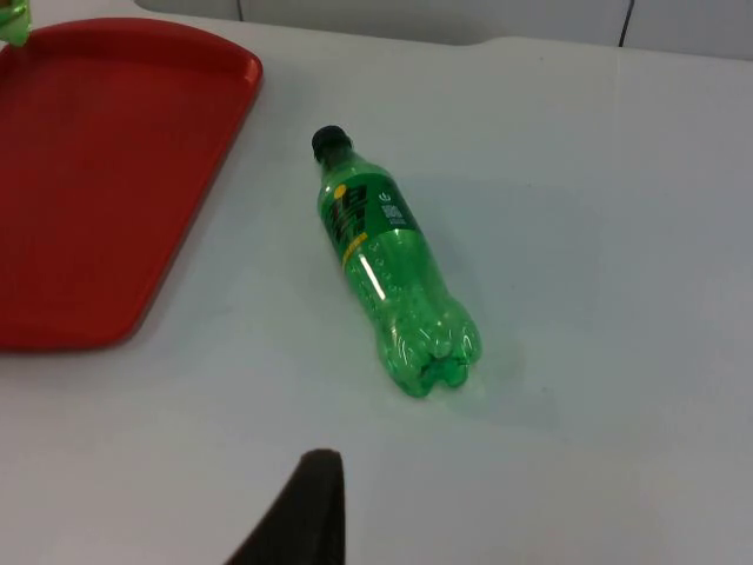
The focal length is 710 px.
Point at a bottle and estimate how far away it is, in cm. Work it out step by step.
Position in the image: (427, 334)
Opposite edges: (348, 281), (424, 238)
Size in the image = √((424 - 348)² + (281 - 238)²) = 87 px
Physical size ≈ 5.8 cm
Distance from the camera = focal length · physical size / size in the image = 710 · 5.8 / 87 = 47.3 cm
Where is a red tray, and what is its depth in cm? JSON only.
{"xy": [124, 111], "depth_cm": 65.0}
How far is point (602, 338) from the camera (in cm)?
48.4
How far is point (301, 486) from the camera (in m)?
0.100
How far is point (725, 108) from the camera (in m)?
0.650
